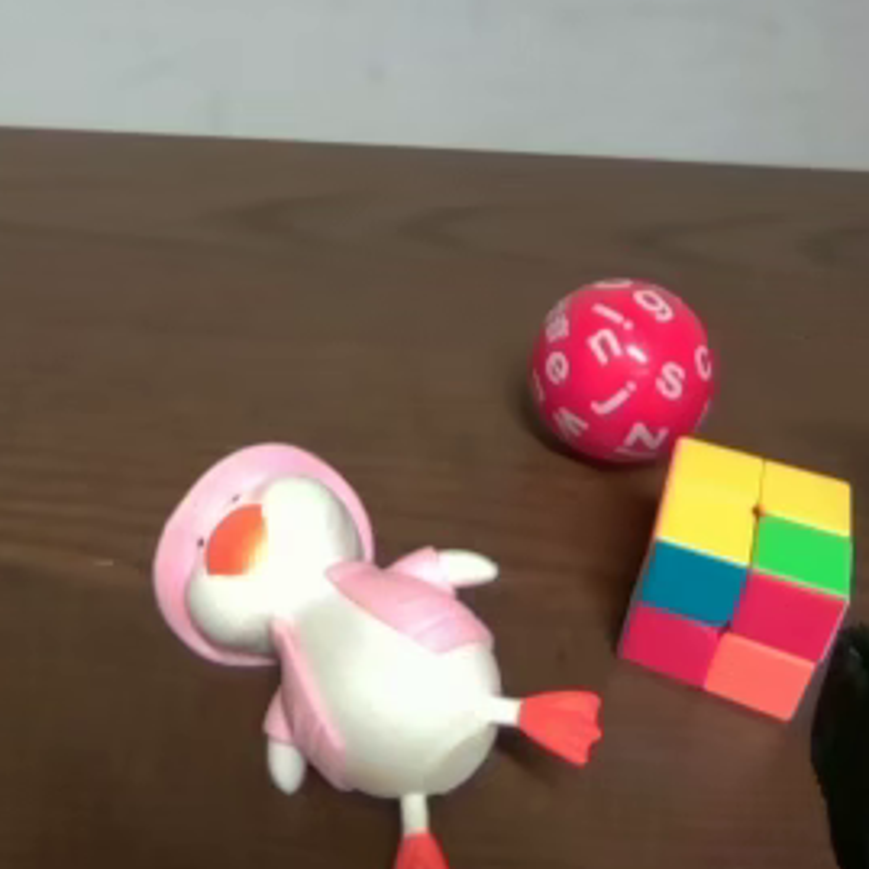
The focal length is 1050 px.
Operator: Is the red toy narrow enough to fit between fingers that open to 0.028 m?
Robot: no
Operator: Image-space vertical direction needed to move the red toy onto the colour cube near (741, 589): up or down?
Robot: down
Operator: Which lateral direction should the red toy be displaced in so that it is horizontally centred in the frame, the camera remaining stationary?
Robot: left
